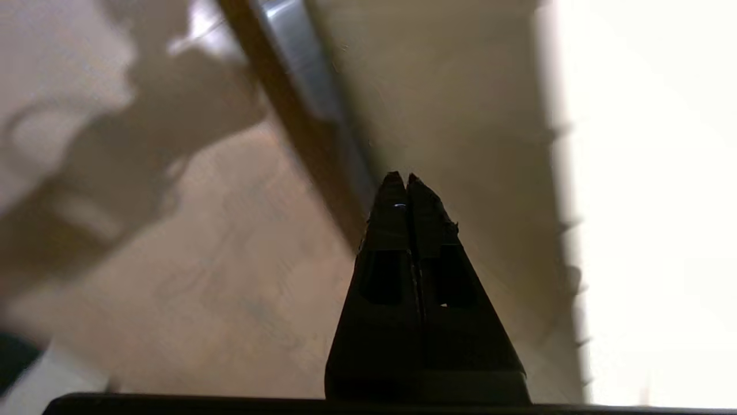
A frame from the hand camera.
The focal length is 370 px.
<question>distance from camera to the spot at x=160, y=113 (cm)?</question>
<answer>41 centimetres</answer>
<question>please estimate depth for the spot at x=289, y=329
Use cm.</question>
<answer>61 centimetres</answer>
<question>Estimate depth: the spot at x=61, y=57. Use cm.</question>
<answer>36 centimetres</answer>
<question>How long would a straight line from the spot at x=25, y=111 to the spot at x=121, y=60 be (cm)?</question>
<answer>11 centimetres</answer>
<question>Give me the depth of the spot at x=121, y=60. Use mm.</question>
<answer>377 millimetres</answer>
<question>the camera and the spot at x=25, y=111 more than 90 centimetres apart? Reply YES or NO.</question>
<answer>NO</answer>
